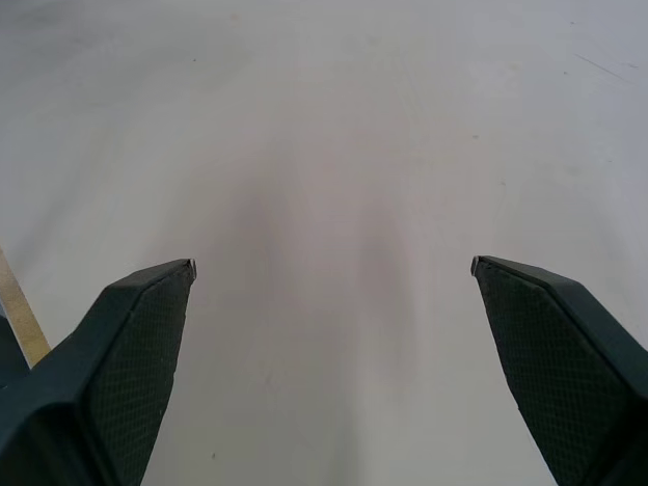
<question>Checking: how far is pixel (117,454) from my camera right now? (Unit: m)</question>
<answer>Estimated at 0.062 metres.</answer>
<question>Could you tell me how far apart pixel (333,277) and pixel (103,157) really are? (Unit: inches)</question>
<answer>Best guess: 4.8 inches.</answer>
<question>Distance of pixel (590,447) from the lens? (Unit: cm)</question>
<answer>It's roughly 6.3 centimetres from the lens.</answer>
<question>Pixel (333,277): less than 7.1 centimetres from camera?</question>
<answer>Nope</answer>
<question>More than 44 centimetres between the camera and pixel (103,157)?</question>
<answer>Nope</answer>
